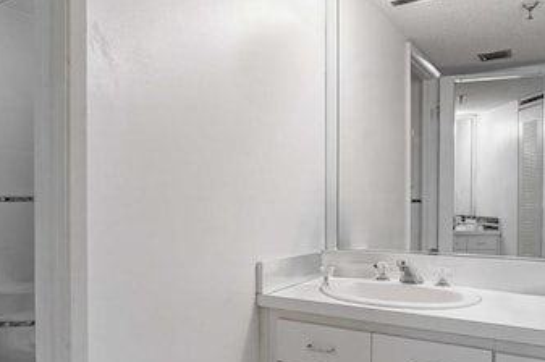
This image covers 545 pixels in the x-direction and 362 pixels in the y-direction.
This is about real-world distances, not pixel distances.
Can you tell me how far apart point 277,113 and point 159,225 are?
2.51 feet

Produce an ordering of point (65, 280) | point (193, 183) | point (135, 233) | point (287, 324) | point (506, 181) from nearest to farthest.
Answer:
1. point (65, 280)
2. point (135, 233)
3. point (193, 183)
4. point (287, 324)
5. point (506, 181)

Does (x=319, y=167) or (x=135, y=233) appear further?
(x=319, y=167)

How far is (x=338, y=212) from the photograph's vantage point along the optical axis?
7.18 feet

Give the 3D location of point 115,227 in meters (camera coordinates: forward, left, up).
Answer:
(1.09, 0.38, -0.11)

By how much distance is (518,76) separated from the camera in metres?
1.88

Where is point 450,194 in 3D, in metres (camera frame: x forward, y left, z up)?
(2.02, -0.71, -0.06)

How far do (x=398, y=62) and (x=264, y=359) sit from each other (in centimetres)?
138

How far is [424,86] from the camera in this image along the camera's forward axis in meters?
2.09

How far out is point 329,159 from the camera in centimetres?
220

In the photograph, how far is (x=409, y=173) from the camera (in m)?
2.11

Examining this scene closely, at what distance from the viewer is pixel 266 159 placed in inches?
68.0

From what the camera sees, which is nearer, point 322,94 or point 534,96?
point 534,96

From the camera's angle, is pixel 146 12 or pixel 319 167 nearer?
pixel 146 12

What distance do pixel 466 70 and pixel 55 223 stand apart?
1.67 metres

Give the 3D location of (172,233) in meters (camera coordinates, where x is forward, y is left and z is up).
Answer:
(1.26, 0.28, -0.14)

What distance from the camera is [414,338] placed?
1415 millimetres

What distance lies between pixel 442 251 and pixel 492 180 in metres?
0.33

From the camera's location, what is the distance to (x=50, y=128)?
1005mm

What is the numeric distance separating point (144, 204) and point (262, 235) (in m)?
0.60

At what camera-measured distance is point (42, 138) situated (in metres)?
1.02

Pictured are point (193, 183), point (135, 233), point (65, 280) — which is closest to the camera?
point (65, 280)

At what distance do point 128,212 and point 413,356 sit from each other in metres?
0.92
